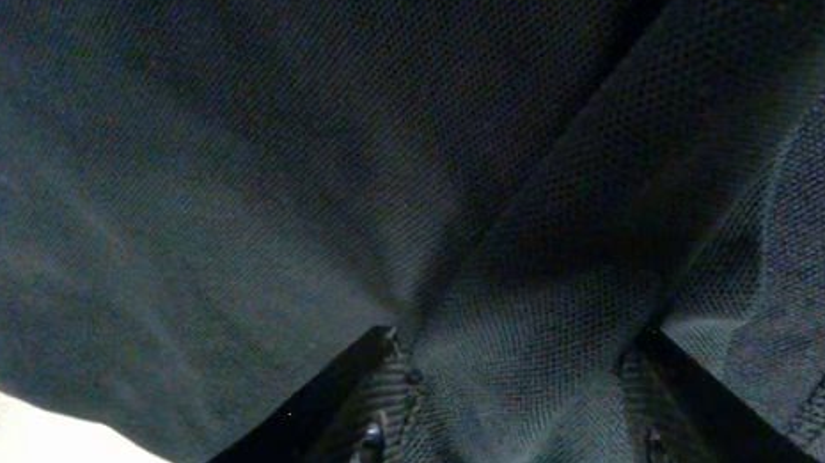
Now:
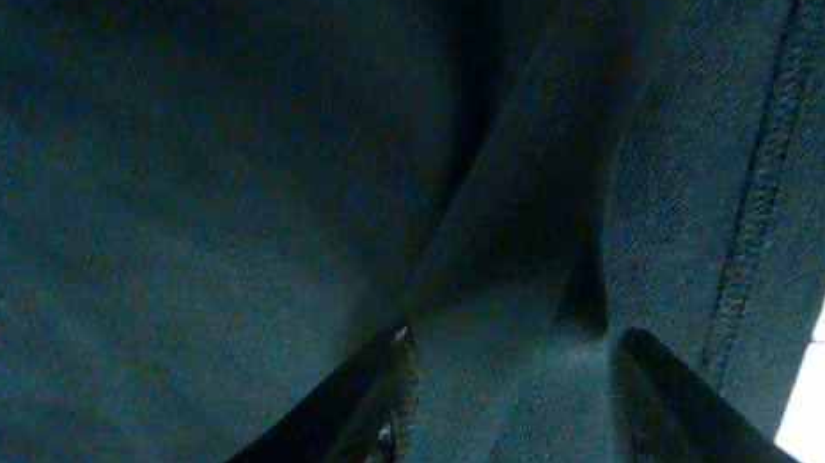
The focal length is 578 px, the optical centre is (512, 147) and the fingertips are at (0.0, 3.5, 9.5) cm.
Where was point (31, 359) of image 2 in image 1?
[43, 239]
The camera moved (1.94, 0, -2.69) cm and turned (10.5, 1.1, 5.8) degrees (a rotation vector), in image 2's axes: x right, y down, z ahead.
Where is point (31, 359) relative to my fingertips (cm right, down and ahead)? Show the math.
In image 1: (43, 239)
Lens distortion: small
Without the rotation = (43, 239) rotated by (-10.5, -1.1, -5.8) degrees = (15, 407)
Disparity in y = 407 - 359 = 48 px
Pixels from centre = 407 - 147 = 260 px
Depth = (focal length * move down - pixels from centre * move ahead) / disparity = (578 * 0 - 260 * (-2.69)) / 48 = (0 - (-699.4)) / 48 = 699.4 / 48 = 14.6 cm
Right of the camera: about -12.3 cm
Down from the camera: about 5.4 cm
From the fingertips = (right, down, depth) - fingertips = (-12.3, 5.4, 14.6) - (0.0, 3.5, 9.5) = (-12.3, 1.9, 5.1) cm
If I closed now, would that point be between the fingertips? no
